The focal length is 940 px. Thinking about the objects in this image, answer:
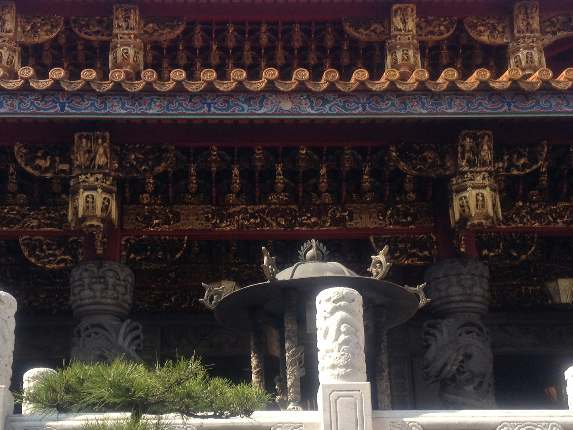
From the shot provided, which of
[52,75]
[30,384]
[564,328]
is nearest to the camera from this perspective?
[30,384]

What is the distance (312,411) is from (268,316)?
34.7 inches

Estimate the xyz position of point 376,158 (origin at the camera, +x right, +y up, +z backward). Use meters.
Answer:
(0.84, 0.53, -8.91)

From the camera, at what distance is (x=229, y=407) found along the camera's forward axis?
13.6 ft

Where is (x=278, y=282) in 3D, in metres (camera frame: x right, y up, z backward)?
(-0.05, -0.42, -5.80)

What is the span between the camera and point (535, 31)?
1131 centimetres

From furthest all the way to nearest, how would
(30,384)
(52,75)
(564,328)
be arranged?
(564,328) > (52,75) > (30,384)

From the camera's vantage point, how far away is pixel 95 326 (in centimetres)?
810

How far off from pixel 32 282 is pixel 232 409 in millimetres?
6622

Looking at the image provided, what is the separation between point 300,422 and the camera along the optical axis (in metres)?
4.85

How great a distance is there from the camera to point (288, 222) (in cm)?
916

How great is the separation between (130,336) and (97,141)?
1761 mm

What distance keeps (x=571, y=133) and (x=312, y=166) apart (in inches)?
92.8

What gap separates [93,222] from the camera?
8.23m

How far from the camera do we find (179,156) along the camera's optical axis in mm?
8739

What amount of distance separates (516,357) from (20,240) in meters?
5.60

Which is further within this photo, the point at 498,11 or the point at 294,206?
the point at 498,11

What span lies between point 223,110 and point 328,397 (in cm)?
381

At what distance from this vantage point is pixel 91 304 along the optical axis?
8160 millimetres

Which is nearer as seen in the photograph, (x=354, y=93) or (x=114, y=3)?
(x=354, y=93)

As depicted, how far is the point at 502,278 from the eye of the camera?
10.5 metres

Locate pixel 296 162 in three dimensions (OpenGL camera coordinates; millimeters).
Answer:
(88, 488, -8894)

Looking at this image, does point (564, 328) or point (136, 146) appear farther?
point (564, 328)
